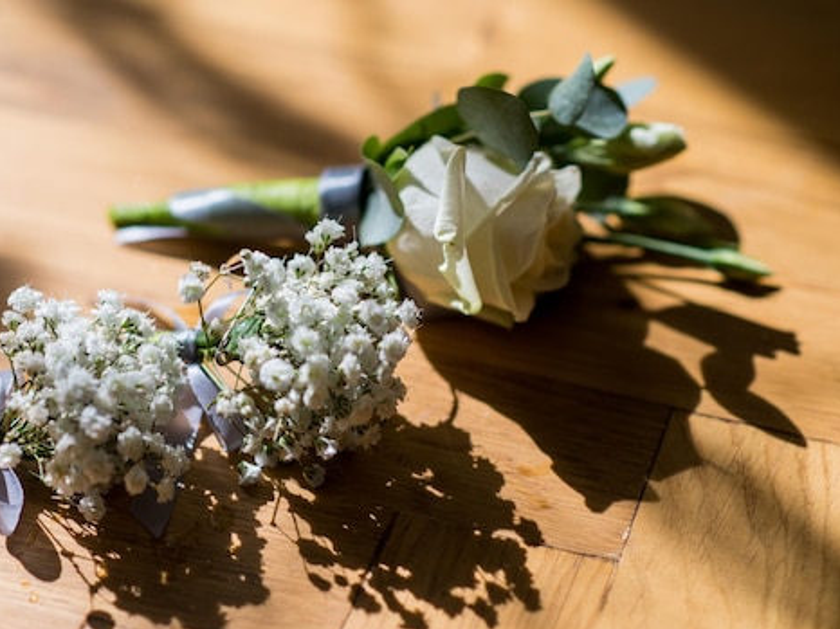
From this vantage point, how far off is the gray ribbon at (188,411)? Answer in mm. Roughly 461 millimeters.
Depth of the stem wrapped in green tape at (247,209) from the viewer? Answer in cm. Looks like 50.6 centimeters.
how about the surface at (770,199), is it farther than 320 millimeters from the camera Yep
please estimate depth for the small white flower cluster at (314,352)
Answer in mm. Approximately 425 millimeters.
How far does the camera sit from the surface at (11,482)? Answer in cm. Around 44.3 centimeters.
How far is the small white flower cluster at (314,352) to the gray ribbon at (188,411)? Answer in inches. Around 1.9 inches.
